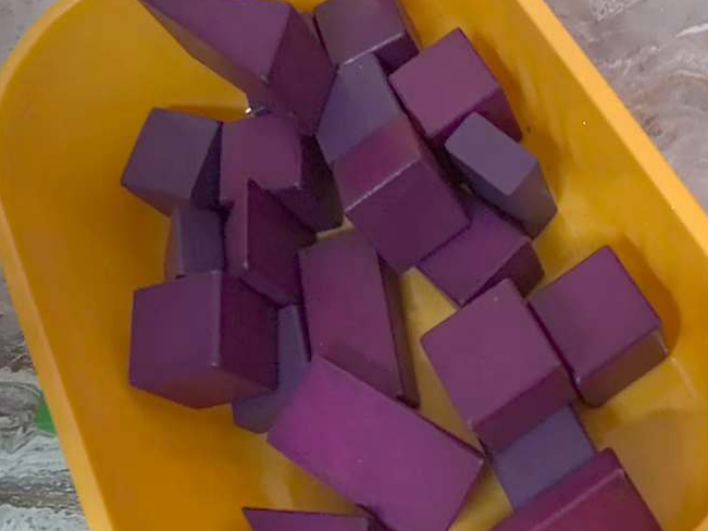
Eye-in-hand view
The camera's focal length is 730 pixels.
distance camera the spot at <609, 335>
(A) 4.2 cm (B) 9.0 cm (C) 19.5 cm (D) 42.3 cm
(C) 19.5 cm
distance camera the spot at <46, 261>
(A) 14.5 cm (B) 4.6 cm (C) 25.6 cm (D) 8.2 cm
(C) 25.6 cm
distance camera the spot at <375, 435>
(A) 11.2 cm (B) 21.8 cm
(B) 21.8 cm
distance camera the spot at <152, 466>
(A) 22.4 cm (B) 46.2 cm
(A) 22.4 cm
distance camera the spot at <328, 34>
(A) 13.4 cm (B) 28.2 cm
(B) 28.2 cm
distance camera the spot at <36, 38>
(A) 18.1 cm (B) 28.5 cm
(B) 28.5 cm
